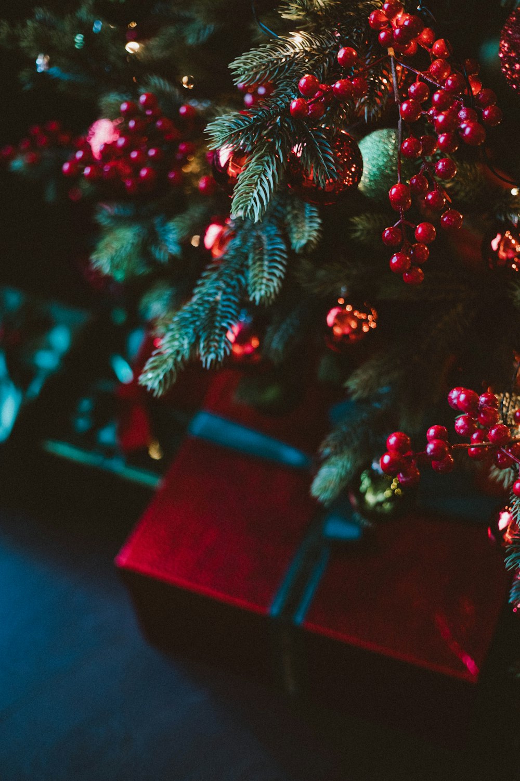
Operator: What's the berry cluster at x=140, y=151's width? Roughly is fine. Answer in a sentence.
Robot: Side to side, the width of the berry cluster at x=140, y=151 is about 11cm.
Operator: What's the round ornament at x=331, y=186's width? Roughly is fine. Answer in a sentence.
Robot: Side to side, the width of the round ornament at x=331, y=186 is about 5cm.
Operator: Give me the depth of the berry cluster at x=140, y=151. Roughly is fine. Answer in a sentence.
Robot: Looking through the camera, the berry cluster at x=140, y=151 is about 65cm away.
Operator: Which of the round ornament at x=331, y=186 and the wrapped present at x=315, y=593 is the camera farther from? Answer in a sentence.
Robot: Of the round ornament at x=331, y=186 and the wrapped present at x=315, y=593, the one farther from the camera is the wrapped present.
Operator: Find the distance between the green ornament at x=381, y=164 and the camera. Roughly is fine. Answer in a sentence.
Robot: Along the camera's viewing axis, the green ornament at x=381, y=164 is 55cm out.
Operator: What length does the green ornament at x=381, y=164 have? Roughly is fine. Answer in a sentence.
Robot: The longest visible dimension of the green ornament at x=381, y=164 is 5cm.
